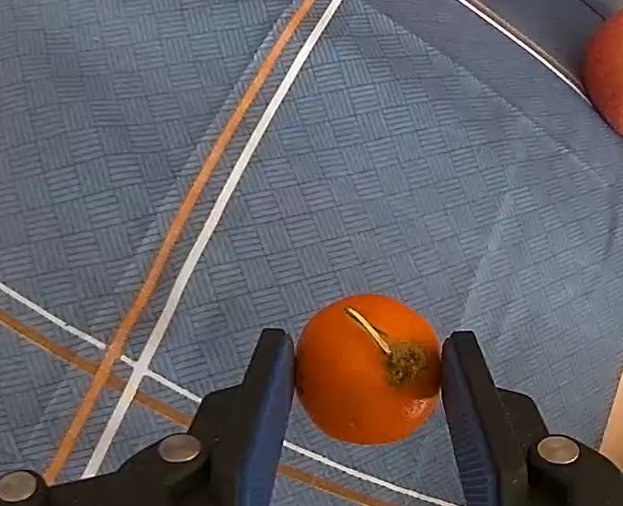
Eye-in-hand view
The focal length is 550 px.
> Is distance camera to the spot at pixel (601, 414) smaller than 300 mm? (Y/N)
Y
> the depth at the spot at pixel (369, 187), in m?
I'd say 0.20 m.
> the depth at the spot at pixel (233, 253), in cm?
Its depth is about 18 cm.
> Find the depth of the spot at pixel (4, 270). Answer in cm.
Depth: 15 cm.
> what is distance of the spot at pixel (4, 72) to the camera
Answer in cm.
It's roughly 16 cm from the lens.
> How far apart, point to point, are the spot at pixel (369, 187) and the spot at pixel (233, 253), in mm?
My estimate is 58 mm.
